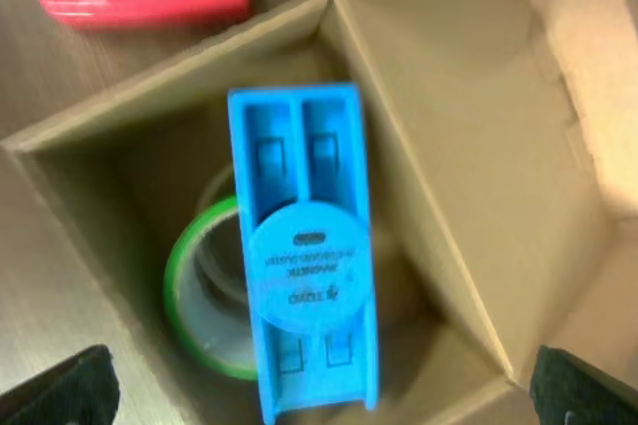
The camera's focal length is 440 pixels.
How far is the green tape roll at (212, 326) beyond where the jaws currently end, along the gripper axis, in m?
0.103 meters
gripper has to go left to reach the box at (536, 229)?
no
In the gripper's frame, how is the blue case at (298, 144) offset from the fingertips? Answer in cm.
left 1.2 centimeters, up 2.3 centimeters, forward 9.5 centimeters
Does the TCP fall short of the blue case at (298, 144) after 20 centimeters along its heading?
no
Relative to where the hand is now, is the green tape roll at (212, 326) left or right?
left
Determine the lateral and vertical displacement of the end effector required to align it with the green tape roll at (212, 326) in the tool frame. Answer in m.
left 0.059 meters, down 0.075 meters
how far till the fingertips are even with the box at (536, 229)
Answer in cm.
12.3 centimeters
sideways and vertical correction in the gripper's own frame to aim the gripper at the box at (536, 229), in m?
right 0.104 meters, down 0.029 meters
